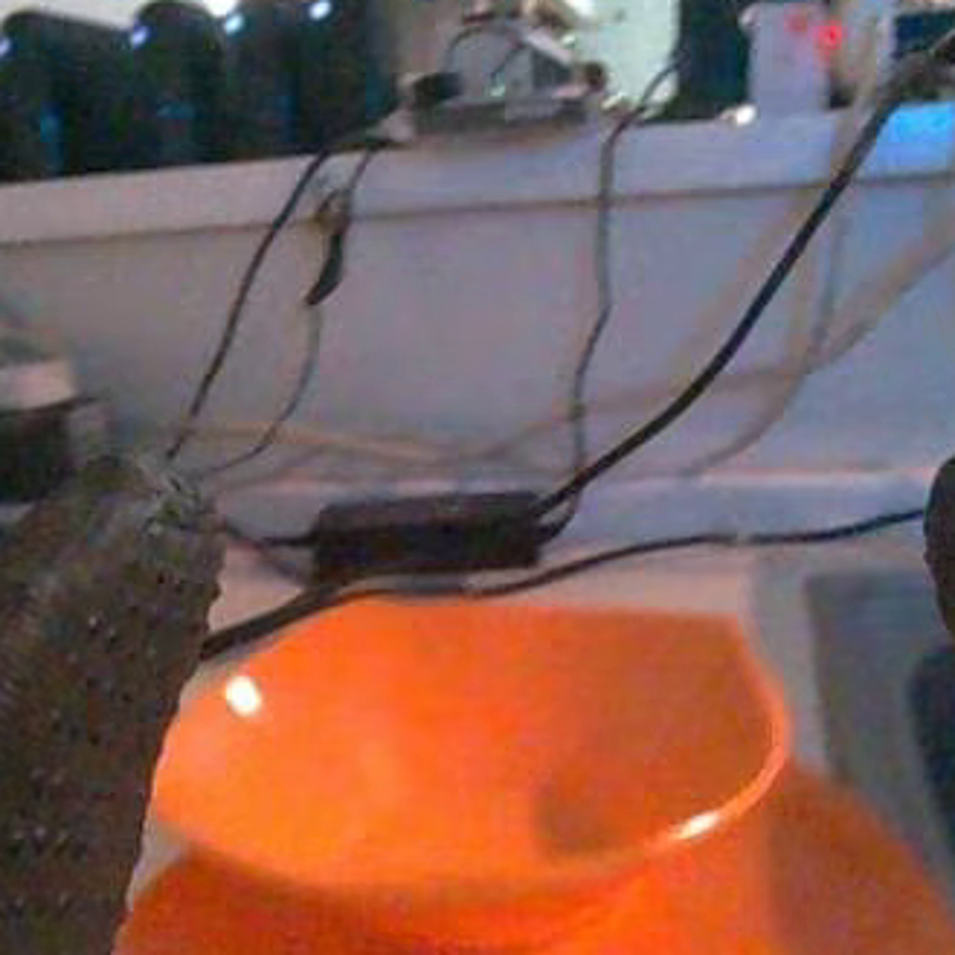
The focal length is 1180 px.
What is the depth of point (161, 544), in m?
0.089
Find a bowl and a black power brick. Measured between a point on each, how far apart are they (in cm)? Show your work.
Bowl: pixel (454, 770), depth ≈ 41.7 cm
Black power brick: pixel (442, 535), depth ≈ 66.5 cm
Difference across the image ≈ 6.1 cm
Depth difference = 66.5 − 41.7 = 24.8 cm
Distance = √(difference across the image² + depth difference²) = √(6.1² + 24.8²) = 25.5 cm
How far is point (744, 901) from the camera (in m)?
0.349
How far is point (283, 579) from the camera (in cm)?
68.2
